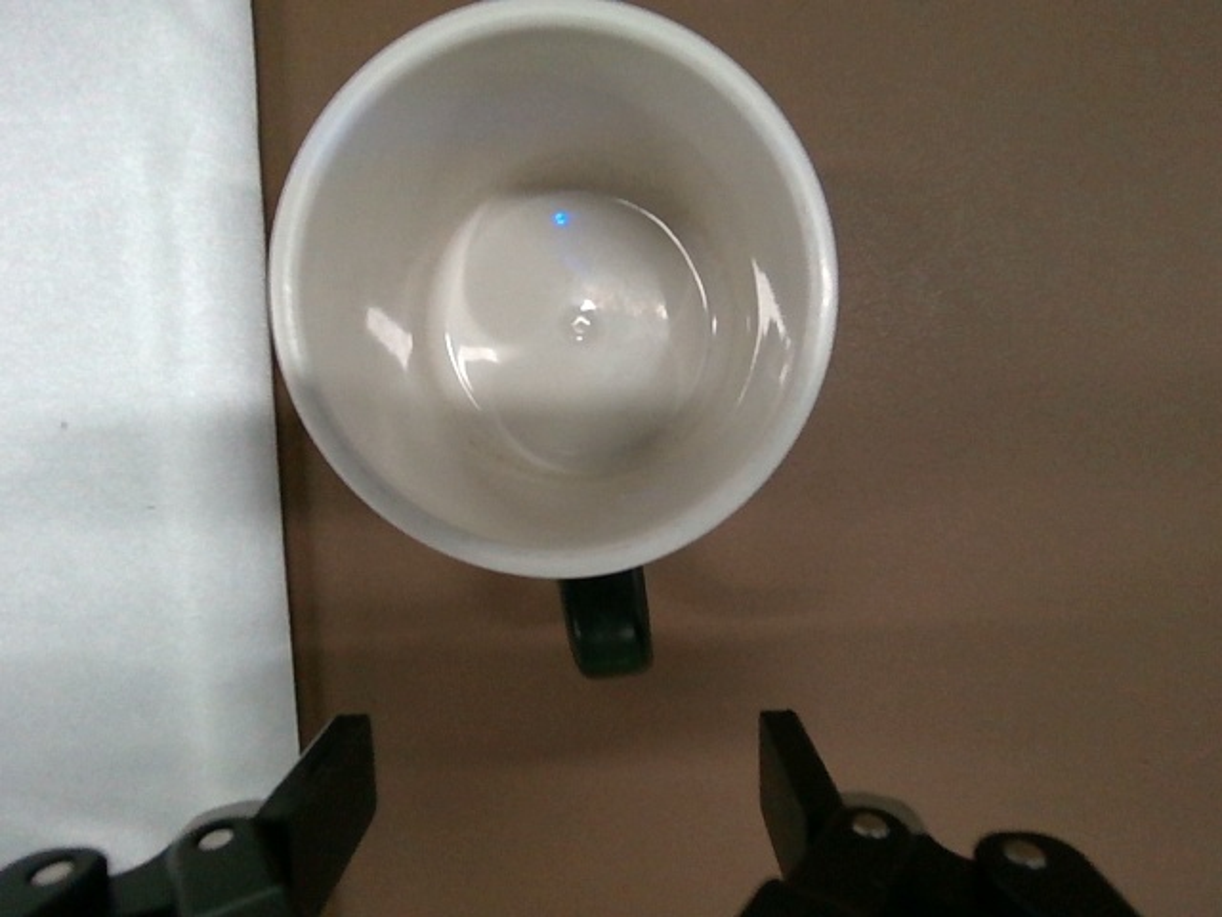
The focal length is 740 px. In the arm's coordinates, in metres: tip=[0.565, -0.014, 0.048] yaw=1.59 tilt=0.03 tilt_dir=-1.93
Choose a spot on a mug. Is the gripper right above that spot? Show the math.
Mug: at (573, 344)
Going straight down, the gripper lands at: (582, 643)
Error right in the image ≈ 0.000 m
Error up in the image ≈ 0.087 m
Image right, in the arm's axes = (cos(yaw), sin(yaw)) = (cos(1.59), sin(1.59)) = (-0.019, 1.000)
Image up, in the arm's axes = (-sin(yaw), cos(yaw)) = (-1.000, -0.019)
Move = error right × image right + error up × image up = 0.000 × (-0.019, 1.000) + 0.087 × (-1.000, -0.019) = (-0.087, -0.002) m
Goal = tip + move = (0.565, -0.014) + (-0.087, -0.002) = (0.478, -0.016) m
Length of the move = √((-0.087)² + (-0.002)²) = 0.087 m
Lined up (within 0.02 m)? 0.087 ≥ 0.02, so no
